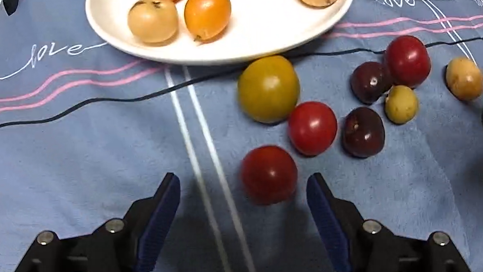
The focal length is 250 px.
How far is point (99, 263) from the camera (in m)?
0.054
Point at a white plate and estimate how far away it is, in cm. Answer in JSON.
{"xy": [270, 20], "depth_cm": 19.8}
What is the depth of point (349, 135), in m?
0.144
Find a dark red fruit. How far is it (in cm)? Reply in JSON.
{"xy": [268, 170], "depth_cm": 12.5}
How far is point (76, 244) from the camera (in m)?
0.066
